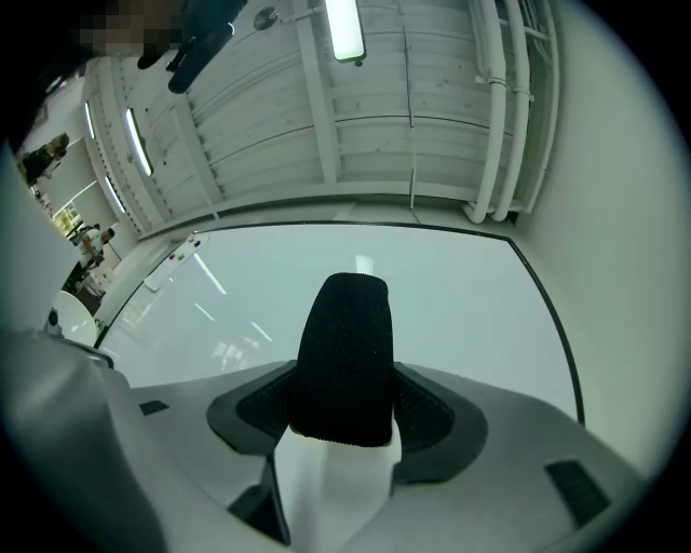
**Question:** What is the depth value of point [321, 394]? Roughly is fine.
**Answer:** 0.08 m

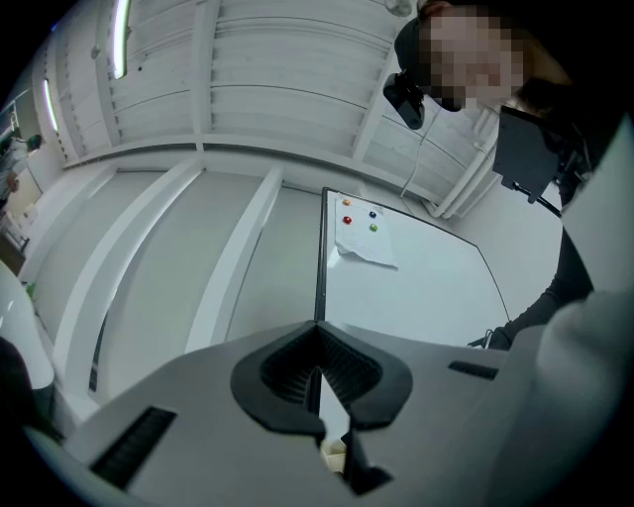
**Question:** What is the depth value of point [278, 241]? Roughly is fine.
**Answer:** 1.01 m

